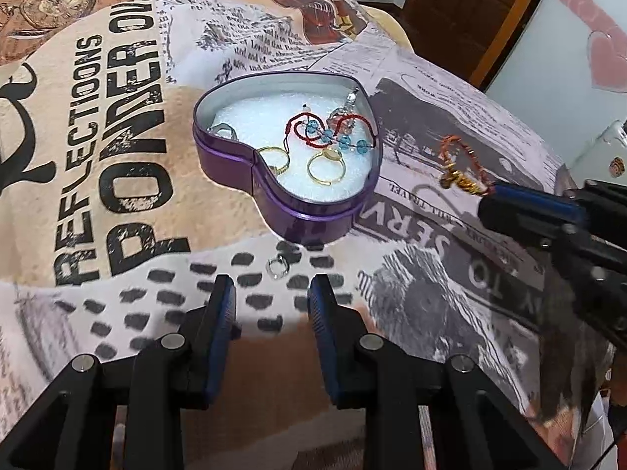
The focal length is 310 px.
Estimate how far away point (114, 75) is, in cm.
18.5
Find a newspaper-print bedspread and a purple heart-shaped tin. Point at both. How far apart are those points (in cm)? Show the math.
Newspaper-print bedspread: pixel (73, 227), depth ≈ 12.4 cm
Purple heart-shaped tin: pixel (233, 164), depth ≈ 14.4 cm
Offset in the image plane ≈ 8.3 cm
Depth offset = 14.4 − 12.4 = 2.0 cm
Total distance = √(offset in the image plane² + depth offset²) = √(8.3² + 2.0²) = 8.5 cm
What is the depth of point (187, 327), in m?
0.087
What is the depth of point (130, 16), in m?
0.213
